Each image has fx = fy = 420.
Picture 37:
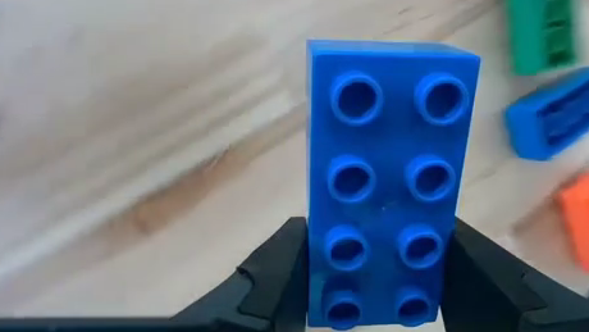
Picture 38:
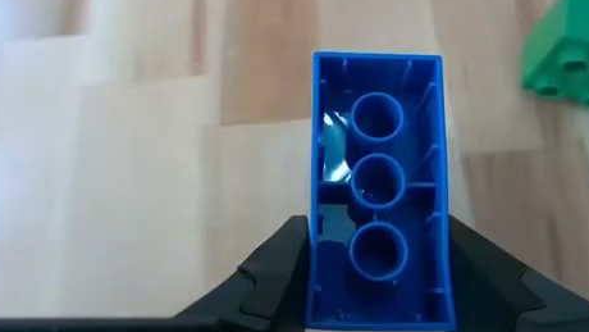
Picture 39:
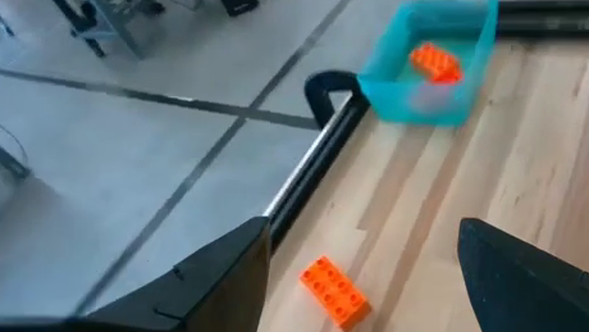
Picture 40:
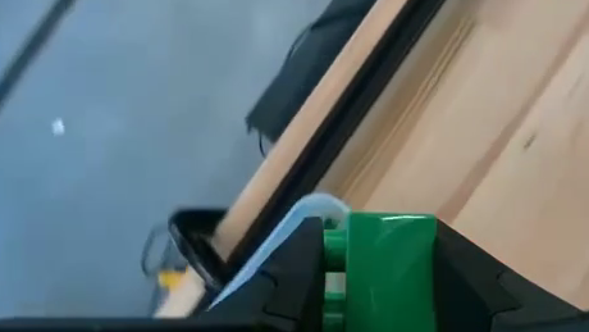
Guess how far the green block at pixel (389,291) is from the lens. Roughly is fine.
9 centimeters, roughly.
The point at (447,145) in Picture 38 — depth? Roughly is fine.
14 centimeters, roughly.
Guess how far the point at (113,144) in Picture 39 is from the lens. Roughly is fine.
Around 260 centimeters.
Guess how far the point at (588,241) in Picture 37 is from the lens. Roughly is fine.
I'd estimate 24 centimeters.
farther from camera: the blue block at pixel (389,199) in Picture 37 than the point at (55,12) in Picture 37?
nope
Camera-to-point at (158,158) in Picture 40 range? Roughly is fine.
The depth is 135 centimeters.
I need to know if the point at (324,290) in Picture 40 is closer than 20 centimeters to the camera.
yep
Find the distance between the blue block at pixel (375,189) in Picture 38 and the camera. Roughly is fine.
It's roughly 9 centimeters from the lens.
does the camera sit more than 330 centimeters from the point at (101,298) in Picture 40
nope
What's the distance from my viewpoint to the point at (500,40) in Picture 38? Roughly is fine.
15 centimeters.
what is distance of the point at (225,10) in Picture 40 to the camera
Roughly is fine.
135 centimeters from the camera.
